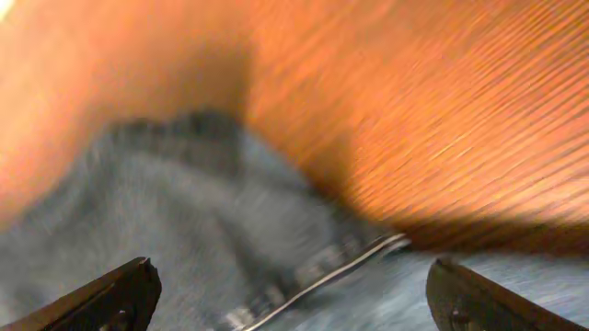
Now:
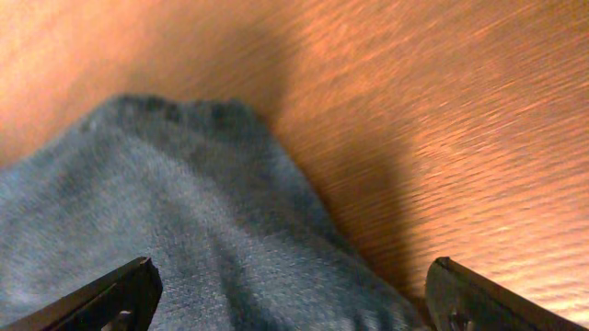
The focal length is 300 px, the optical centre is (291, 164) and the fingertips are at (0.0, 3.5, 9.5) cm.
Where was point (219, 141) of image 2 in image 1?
[203, 142]
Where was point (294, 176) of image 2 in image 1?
[271, 155]
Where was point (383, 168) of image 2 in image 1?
[339, 130]
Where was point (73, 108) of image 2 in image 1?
[75, 142]
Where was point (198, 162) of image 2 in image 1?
[190, 162]
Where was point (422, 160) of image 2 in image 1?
[367, 116]
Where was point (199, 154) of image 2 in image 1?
[187, 154]
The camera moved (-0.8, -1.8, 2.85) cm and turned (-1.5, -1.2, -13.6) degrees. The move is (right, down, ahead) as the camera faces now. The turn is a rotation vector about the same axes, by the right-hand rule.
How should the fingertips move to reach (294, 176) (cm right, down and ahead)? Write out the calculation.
Same point in image 1: (271, 155)
Lens distortion: small
With the camera's turn undone = (271, 155) rotated by (1.5, 1.2, 13.6) degrees = (281, 144)
Disparity in y = 144 − 176 = -32 px
Pixels from centre = 144 − 164 = -20 px
Depth = (focal length × move down − pixels from centre × move ahead) ÷ disparity = (300 × (-1.8) − (-20) × 2.85) ÷ (-32) = (-540 − (-57)) ÷ (-32) = -483 ÷ (-32) = 15.1 cm
Right of the camera = (x − centre x) × depth ÷ focal length = (294 − 291) × 15.1 ÷ 300 = 0.2 cm
Down from the camera = (y − centre y) × depth ÷ focal length = (176 − 164) × 15.1 ÷ 300 = 0.6 cm
Offset = (right, down, depth) − fingertips = (0.2, 0.6, 15.1) − (0.0, 3.5, 9.5) = (0.2, -2.9, 5.6) cm
Would the fingertips close on that exact spot? no
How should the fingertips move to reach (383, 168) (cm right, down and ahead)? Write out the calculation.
Same point in image 1: (339, 130)
Lens distortion: small
With the camera's turn undone = (339, 130) rotated by (1.5, 1.2, 13.6) degrees = (353, 135)
Disparity in y = 135 − 168 = -33 px
Pixels from centre = 135 − 164 = -29 px
Depth = (focal length × move down − pixels from centre × move ahead) ÷ disparity = (300 × (-1.8) − (-29) × 2.85) ÷ (-33) = (-540 − (-82.65)) ÷ (-33) = -457.35 ÷ (-33) = 13.9 cm
Right of the camera = (x − centre x) × depth ÷ focal length = (383 − 291) × 13.9 ÷ 300 = 4.3 cm
Down from the camera = (y − centre y) × depth ÷ focal length = (168 − 164) × 13.9 ÷ 300 = 0.2 cm
Offset = (right, down, depth) − fingertips = (4.3, 0.2, 13.9) − (0.0, 3.5, 9.5) = (4.3, -3.3, 4.4) cm
Would the fingertips close on that exact spot? no
